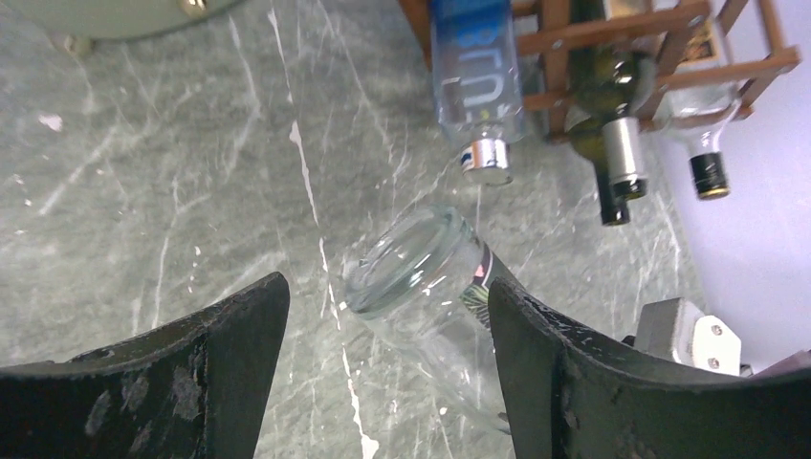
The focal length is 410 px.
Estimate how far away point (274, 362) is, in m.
0.133
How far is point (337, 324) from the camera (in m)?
0.365
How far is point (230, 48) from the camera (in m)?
0.373
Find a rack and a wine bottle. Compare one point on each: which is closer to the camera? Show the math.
Rack: at (558, 37), depth ≈ 34.4 cm
Wine bottle: at (474, 56), depth ≈ 29.1 cm
Depths: 29.1 < 34.4
Closer: wine bottle
